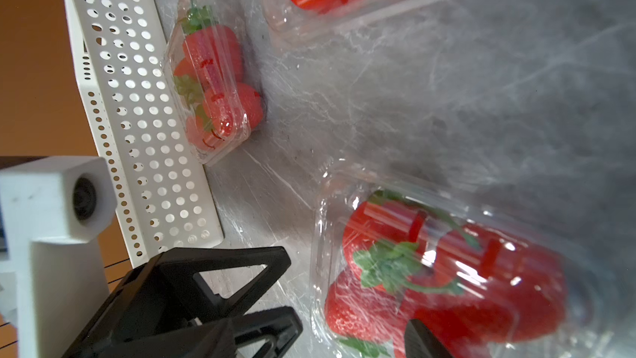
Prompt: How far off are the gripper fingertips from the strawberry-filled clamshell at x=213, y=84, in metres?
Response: 0.160

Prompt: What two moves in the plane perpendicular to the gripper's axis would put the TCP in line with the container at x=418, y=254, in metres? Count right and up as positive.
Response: [0.038, 0.021]

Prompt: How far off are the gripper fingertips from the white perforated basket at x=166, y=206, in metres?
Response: 0.258

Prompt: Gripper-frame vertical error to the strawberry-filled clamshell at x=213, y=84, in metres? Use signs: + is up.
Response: 0.070

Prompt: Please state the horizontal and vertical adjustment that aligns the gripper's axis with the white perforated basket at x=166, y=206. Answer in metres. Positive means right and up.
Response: [-0.175, -0.055]

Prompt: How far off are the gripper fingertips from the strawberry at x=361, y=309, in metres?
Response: 0.034

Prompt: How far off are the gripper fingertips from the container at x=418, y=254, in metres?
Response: 0.047

